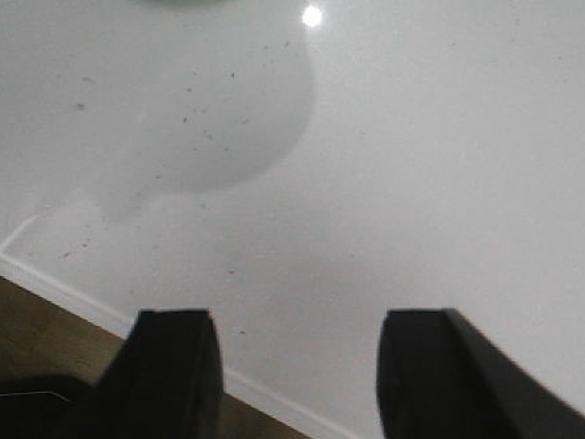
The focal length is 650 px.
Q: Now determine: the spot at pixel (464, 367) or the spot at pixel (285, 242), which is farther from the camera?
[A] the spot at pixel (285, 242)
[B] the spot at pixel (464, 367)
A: [A]
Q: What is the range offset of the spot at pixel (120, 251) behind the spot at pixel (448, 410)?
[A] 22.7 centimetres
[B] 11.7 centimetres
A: [A]
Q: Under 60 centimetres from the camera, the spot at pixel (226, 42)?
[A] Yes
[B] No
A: [A]
